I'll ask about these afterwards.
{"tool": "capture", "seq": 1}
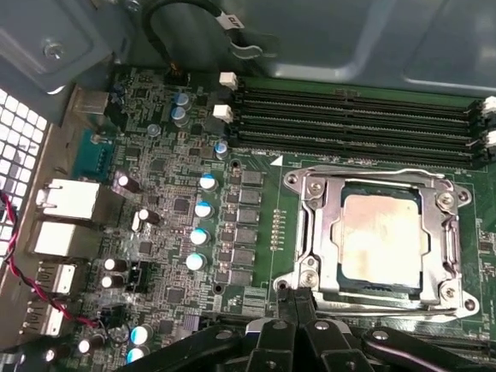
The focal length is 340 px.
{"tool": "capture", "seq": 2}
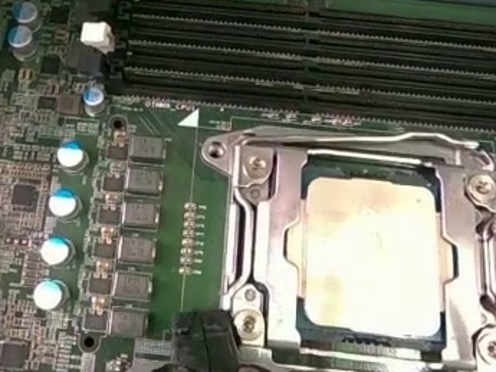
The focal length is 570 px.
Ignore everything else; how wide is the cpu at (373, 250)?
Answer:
44 millimetres.
